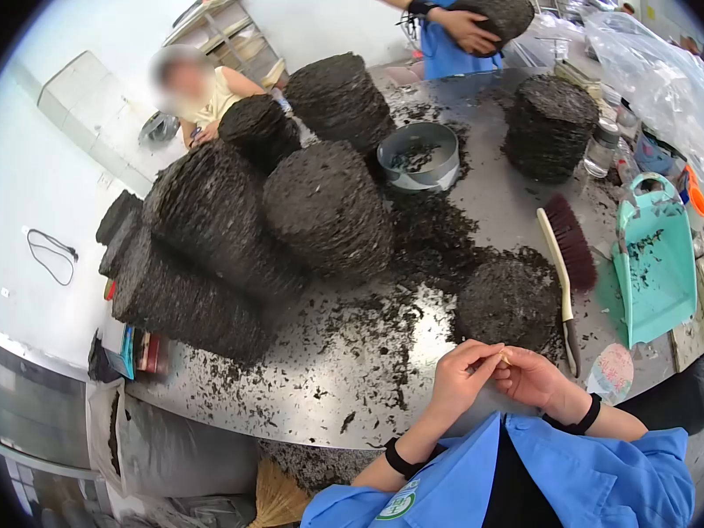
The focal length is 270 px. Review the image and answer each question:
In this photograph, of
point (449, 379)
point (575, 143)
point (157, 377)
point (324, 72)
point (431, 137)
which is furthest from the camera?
point (157, 377)

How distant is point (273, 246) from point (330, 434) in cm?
41.2

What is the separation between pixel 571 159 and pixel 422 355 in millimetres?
558

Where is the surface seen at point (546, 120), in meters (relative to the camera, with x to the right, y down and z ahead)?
(0.388, -0.296, 0.386)

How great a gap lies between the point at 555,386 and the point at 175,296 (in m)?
0.655

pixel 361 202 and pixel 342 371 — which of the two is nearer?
pixel 361 202

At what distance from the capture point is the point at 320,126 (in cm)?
59.9

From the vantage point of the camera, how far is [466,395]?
29.6cm

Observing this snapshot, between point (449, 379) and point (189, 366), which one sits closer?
point (449, 379)

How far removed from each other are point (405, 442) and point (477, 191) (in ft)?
1.834

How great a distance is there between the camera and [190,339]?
53.3cm

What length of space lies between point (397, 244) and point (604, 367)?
52.8cm

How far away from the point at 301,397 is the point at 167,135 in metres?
1.794

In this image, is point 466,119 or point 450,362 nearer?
point 450,362

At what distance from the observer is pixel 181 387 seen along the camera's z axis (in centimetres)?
71.2

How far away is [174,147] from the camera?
4.911 ft

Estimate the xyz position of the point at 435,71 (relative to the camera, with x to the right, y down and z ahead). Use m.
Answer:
(0.335, -0.805, 0.879)

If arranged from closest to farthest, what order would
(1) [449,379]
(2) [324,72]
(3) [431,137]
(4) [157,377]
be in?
(1) [449,379] → (2) [324,72] → (3) [431,137] → (4) [157,377]

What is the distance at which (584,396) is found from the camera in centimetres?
23.5

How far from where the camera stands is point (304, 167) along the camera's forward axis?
1.583ft

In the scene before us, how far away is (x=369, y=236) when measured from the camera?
49.4 cm

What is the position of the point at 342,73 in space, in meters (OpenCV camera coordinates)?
(-0.027, -0.432, 0.505)

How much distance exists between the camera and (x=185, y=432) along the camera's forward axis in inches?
35.95
